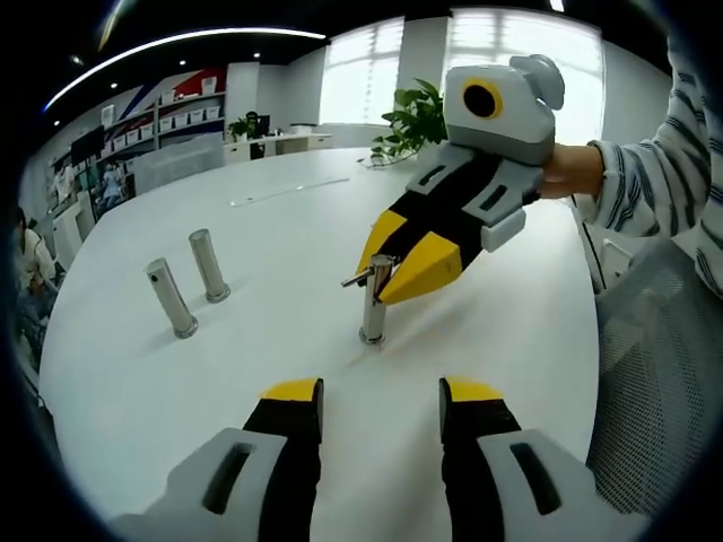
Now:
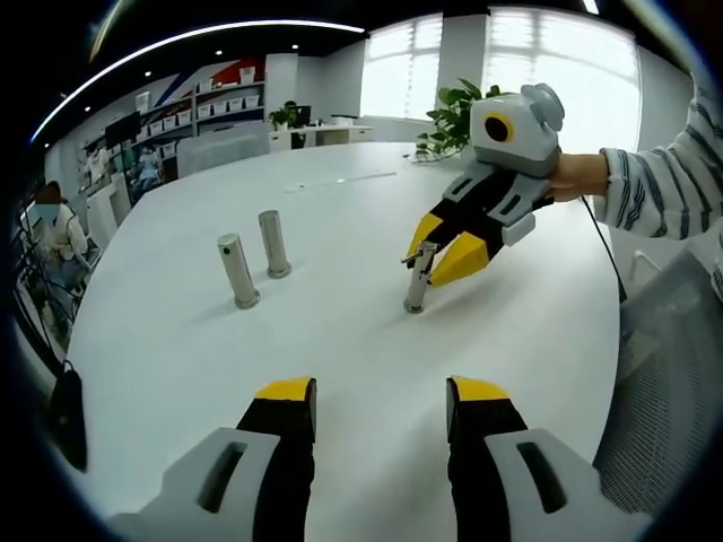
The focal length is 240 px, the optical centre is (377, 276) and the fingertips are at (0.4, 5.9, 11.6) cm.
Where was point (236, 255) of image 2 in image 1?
[165, 282]
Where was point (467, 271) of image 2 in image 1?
[433, 285]
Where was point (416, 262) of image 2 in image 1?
[368, 282]
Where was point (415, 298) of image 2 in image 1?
[372, 327]
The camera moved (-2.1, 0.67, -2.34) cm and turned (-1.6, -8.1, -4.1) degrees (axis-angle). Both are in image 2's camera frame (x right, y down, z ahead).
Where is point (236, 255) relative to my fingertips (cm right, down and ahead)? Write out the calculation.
Match in image 1: (165, 282)
Lens distortion: too large to triangulate
Estimated depth ≈ 16.4 cm
Right of the camera ≈ -11.1 cm
Down from the camera ≈ -1.7 cm
Offset = (right, down, depth) − fingertips = (-11.1, -1.7, 16.4) − (0.4, 5.9, 11.6) = (-11.5, -7.6, 4.8) cm
Would the fingertips close on that exact spot? no
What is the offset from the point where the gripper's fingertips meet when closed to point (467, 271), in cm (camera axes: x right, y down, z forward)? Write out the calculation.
Match in image 1: (433, 285)
Lens distortion: too large to triangulate
Estimated depth ≈ 17.0 cm
Right of the camera ≈ 6.7 cm
Down from the camera ≈ -0.4 cm
Offset = (right, down, depth) − fingertips = (6.7, -0.4, 17.0) − (0.4, 5.9, 11.6) = (6.3, -6.3, 5.4) cm
Would the fingertips close on that exact spot? no
